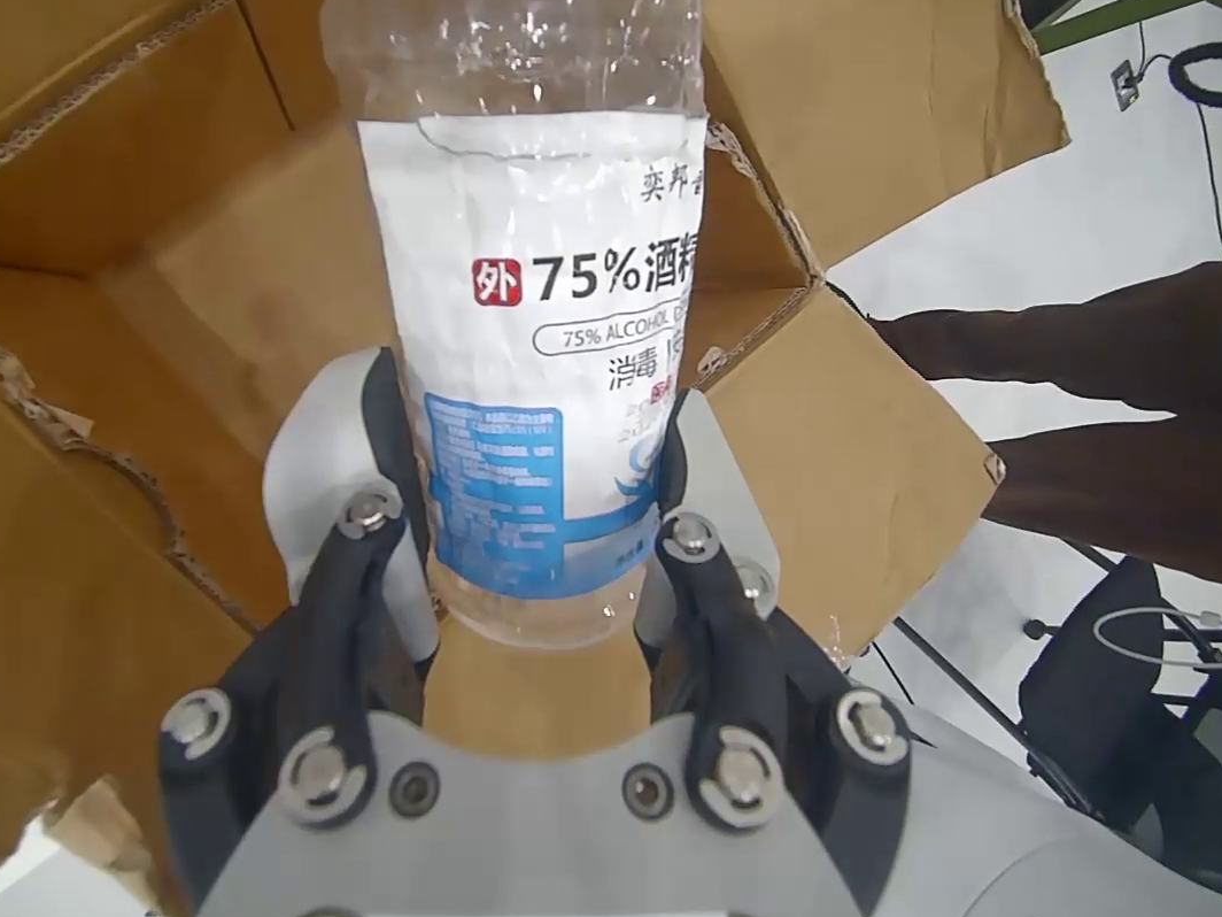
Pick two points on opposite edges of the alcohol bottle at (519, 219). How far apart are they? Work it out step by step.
Physical span ≈ 5.5 cm
Endpoints: (378, 225), (701, 213)
Span in pixels = √((701 - 378)² + (225 - 213)²) = 323 px
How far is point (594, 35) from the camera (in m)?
0.075
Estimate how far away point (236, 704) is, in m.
0.070
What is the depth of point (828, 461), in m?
0.239
